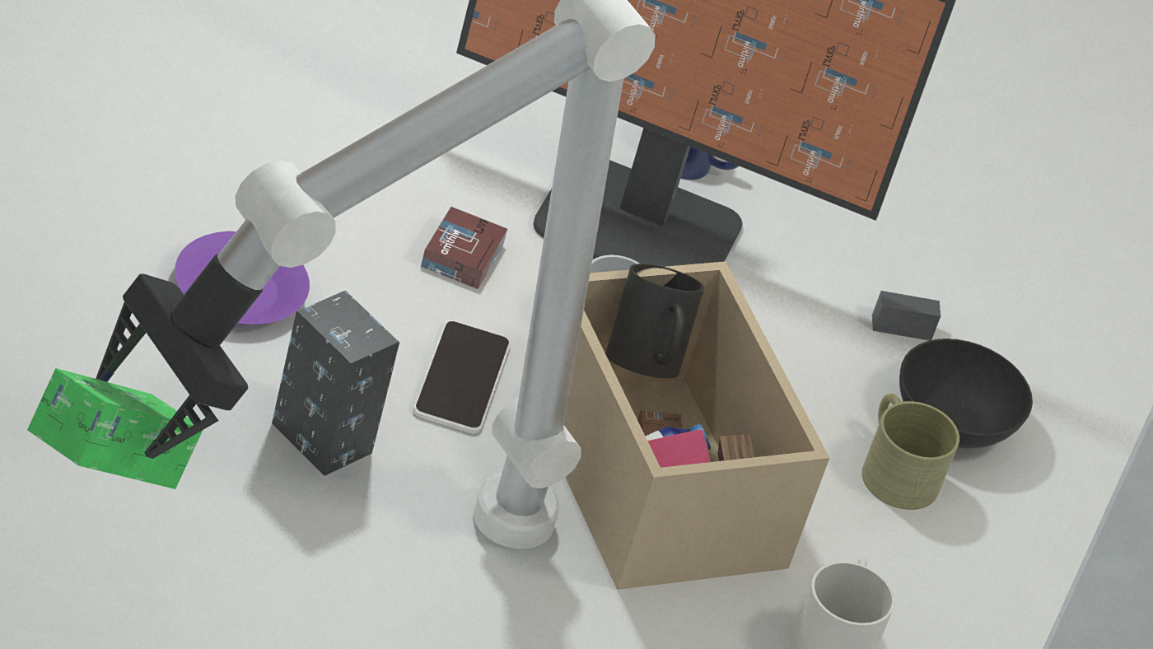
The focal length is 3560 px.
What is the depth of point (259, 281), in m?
3.23
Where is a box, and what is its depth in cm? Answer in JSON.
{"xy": [109, 428], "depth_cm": 324.0}
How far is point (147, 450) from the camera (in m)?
3.27
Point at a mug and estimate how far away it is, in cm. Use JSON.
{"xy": [909, 454], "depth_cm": 385.1}
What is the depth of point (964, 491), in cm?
394.5
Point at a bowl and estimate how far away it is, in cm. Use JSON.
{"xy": [968, 389], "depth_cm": 405.2}
